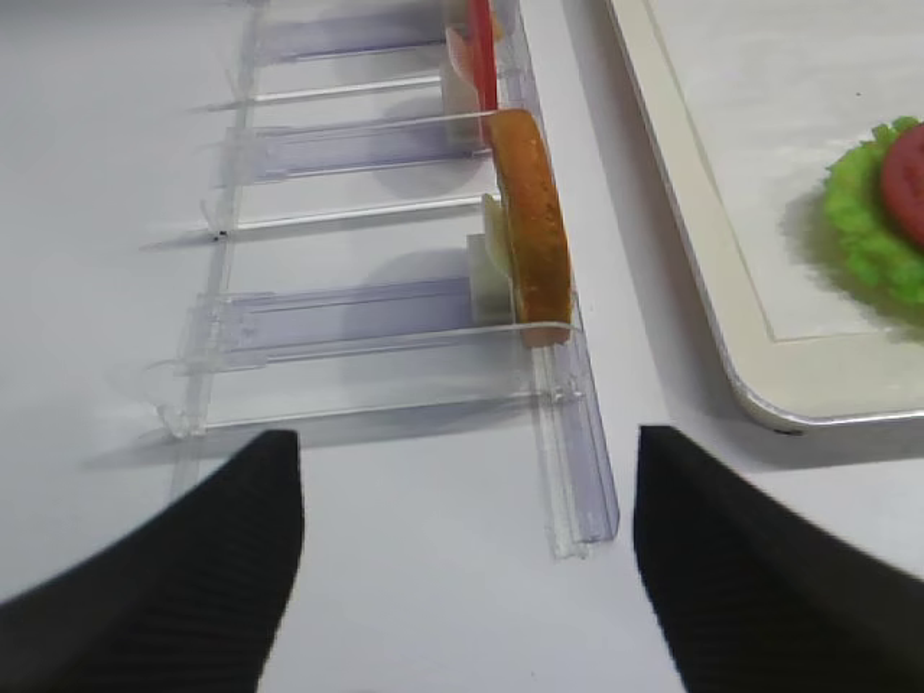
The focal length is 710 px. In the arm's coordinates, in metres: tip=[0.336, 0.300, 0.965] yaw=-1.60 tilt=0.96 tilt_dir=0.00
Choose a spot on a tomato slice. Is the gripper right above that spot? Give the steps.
Tomato slice: at (903, 166)
Spot straight below the gripper: (488, 642)
Offset right in the image ~ 0.200 m
Offset up in the image ~ 0.195 m
Image right, in the arm's axes = (cos(yaw), sin(yaw)) = (cos(-1.60), sin(-1.60)) = (-0.029, -1.000)
Image up, in the arm's axes = (-sin(yaw), cos(yaw)) = (1.000, -0.029)
Move = offset right * image right + offset up * image up = 0.200 * (-0.029, -1.000) + 0.195 * (1.000, -0.029) = (0.189, -0.206) m
New position = tip + move = (0.336, 0.300) + (0.189, -0.206) = (0.525, 0.094) m
Length of the move = sqrt(0.189**2 + (-0.206)**2) = 0.280 m
Lined up (within 0.02 m)? 0.280 >= 0.02, so no
